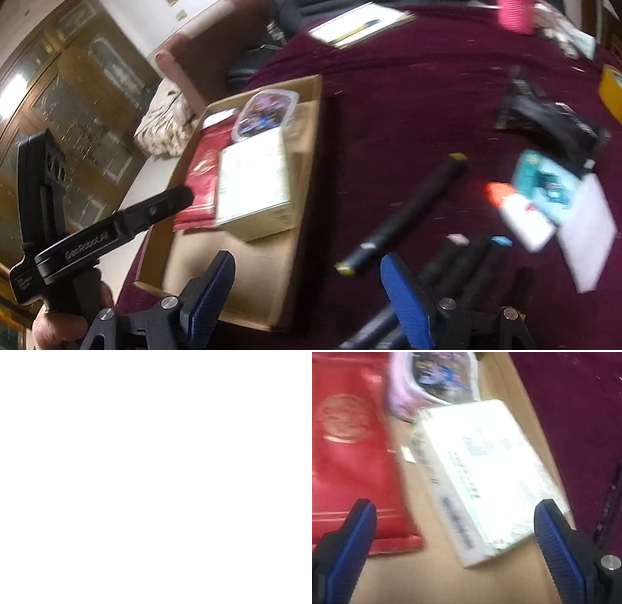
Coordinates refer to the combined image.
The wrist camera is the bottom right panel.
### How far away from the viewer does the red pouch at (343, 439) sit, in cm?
16.9 centimeters from the camera.

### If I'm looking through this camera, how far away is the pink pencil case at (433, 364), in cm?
About 22.3 centimeters.

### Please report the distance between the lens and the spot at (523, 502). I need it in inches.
About 7.2 inches from the camera.

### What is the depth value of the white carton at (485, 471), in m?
The white carton at (485, 471) sits about 0.180 meters away.

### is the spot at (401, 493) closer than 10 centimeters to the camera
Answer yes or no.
no

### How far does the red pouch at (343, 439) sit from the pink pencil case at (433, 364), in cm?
Looks like 10.2 centimeters.

